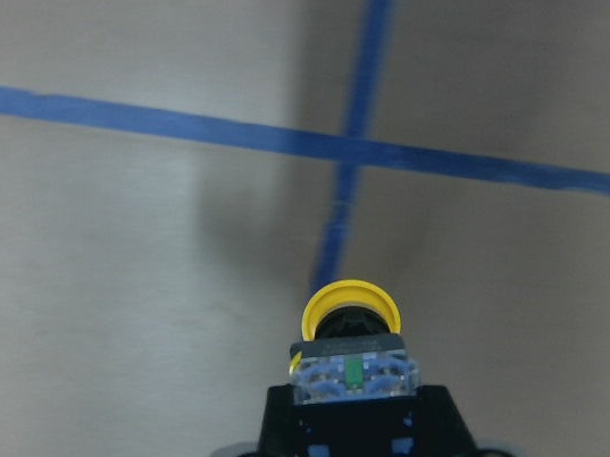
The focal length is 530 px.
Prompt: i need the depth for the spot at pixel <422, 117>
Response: About 205 millimeters.

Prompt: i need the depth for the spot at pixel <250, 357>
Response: About 236 millimeters.

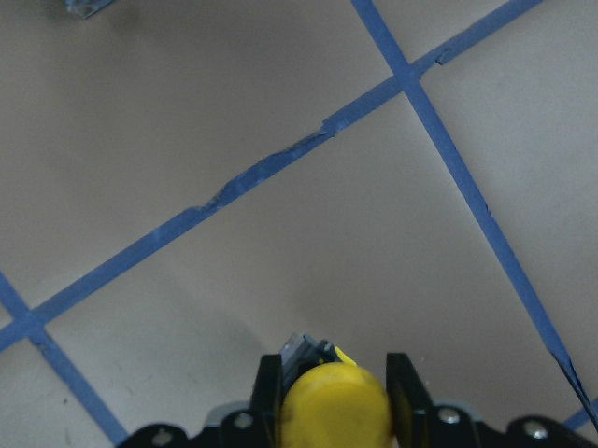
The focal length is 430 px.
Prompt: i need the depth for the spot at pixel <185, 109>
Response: About 220 millimeters.

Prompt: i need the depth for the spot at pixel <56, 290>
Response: About 225 millimeters.

